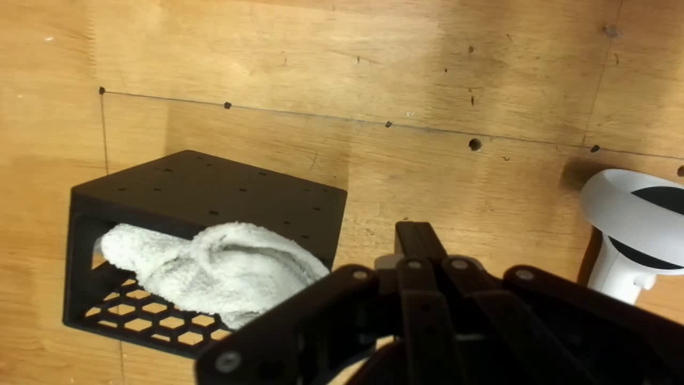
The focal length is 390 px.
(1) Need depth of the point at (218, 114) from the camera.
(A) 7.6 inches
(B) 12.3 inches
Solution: B
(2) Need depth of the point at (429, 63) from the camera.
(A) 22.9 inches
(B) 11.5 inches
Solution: B
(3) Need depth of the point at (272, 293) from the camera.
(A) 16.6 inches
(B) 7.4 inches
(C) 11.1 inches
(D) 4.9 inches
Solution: B
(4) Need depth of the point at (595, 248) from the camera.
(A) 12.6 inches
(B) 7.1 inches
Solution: A
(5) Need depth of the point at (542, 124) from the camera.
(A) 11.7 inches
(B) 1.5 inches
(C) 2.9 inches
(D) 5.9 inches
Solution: A
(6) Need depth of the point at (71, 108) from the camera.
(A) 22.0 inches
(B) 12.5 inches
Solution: B
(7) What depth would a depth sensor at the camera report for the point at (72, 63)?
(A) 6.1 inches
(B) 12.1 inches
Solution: B
